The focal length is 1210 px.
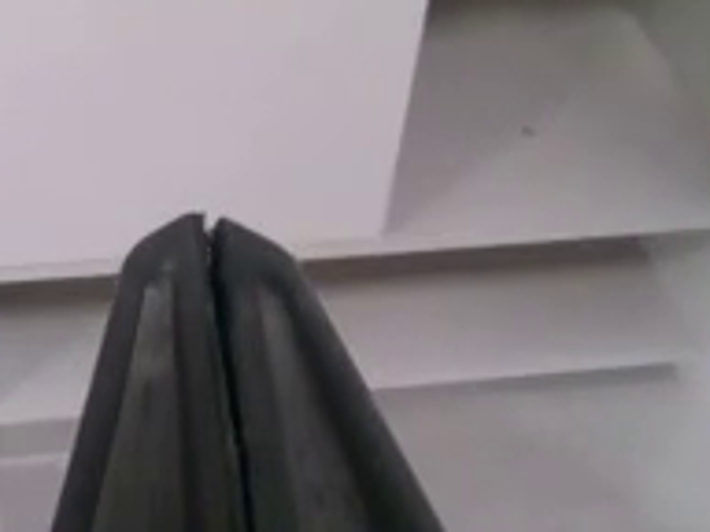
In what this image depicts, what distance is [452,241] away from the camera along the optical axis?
76.1 cm

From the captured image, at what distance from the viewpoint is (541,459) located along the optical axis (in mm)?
824

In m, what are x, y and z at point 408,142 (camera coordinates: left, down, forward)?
(-0.030, -0.079, 0.812)

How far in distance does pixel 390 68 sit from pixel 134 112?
0.13 m

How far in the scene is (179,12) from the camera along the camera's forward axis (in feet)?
1.94

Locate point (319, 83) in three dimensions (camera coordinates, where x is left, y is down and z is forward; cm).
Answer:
(2.1, -9.4, 64.6)

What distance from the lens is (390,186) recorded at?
2.334ft

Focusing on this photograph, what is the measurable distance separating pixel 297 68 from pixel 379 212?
0.394 feet

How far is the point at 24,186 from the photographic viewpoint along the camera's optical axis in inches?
25.10

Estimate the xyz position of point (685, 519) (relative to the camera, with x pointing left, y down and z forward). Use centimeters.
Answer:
(-19.9, 15.8, 80.8)

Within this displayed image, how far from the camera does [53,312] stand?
82.3 centimetres

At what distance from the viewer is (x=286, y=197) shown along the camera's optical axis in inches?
27.36

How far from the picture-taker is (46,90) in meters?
0.60

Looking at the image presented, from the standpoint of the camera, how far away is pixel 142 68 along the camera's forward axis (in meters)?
0.61
